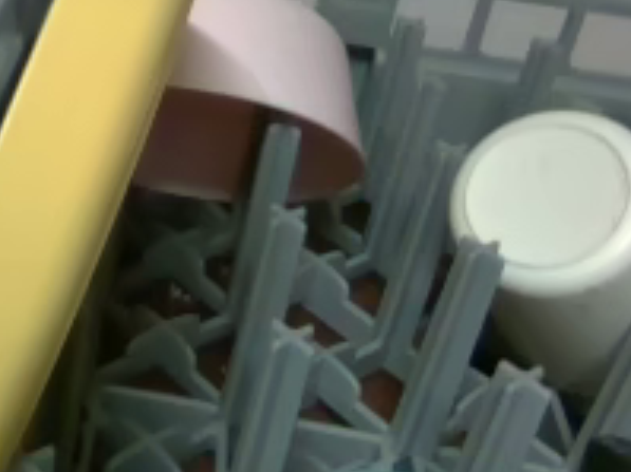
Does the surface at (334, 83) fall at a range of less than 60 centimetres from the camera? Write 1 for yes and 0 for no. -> 1
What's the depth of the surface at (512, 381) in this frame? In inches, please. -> The surface at (512, 381) sits about 10 inches away.
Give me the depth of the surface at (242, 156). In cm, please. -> Its depth is about 36 centimetres.
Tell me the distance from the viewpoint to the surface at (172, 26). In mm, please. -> About 176 millimetres from the camera.
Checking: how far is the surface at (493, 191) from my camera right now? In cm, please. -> Somewhere near 32 centimetres.
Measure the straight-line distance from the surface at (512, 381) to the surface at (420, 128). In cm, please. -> My estimate is 16 centimetres.
